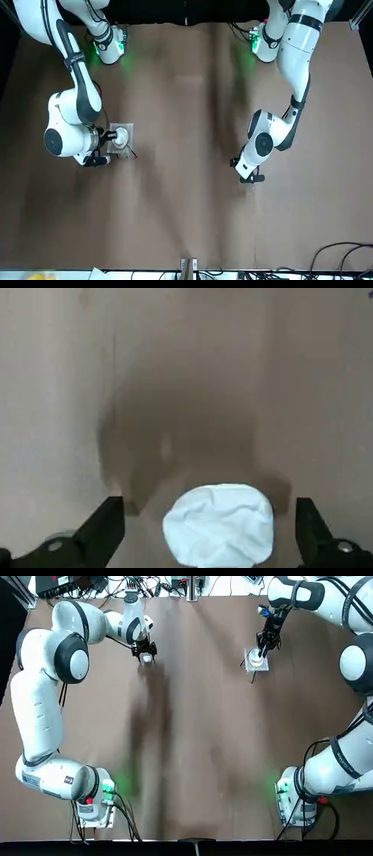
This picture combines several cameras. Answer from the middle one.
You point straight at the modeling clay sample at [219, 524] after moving 0.005 metres right and 0.000 metres down.
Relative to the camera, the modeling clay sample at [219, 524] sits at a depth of 0.134 metres.
